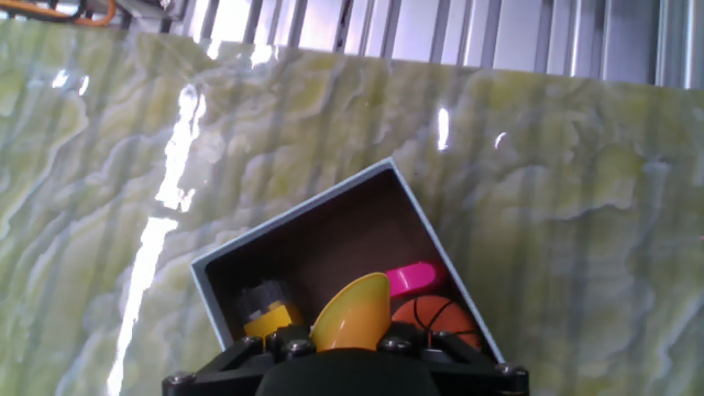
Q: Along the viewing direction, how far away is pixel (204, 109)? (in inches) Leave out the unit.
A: 16.1
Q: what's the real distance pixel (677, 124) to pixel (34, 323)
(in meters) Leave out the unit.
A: 0.504
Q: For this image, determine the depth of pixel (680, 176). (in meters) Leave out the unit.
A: 0.344
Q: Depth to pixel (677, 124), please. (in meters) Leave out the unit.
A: 0.351
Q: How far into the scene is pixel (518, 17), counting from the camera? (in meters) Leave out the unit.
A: 0.388
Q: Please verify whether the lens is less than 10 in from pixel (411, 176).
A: No.
